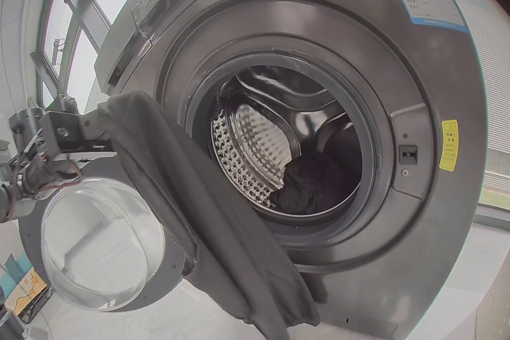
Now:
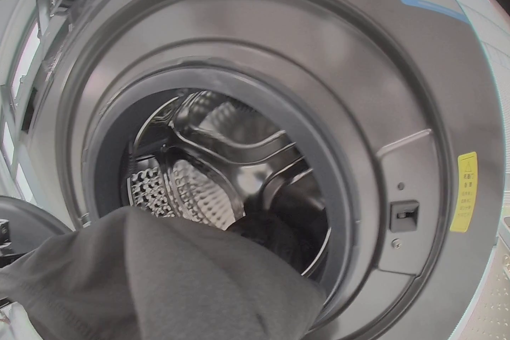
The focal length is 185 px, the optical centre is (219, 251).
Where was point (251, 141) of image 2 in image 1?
[306, 91]
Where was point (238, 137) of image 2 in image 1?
[295, 87]
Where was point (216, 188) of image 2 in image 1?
[273, 130]
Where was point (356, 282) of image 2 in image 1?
[380, 197]
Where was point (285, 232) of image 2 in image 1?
[335, 169]
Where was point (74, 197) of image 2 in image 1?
hidden
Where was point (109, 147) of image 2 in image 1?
[207, 97]
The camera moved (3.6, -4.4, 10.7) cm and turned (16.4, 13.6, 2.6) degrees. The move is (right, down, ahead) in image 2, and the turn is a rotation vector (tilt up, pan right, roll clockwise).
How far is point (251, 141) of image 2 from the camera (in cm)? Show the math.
In image 1: (306, 91)
Lens distortion: too large to triangulate
Depth ≈ 36.1 cm
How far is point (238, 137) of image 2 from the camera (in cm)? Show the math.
In image 1: (295, 87)
Lens distortion: too large to triangulate
Depth ≈ 36.7 cm
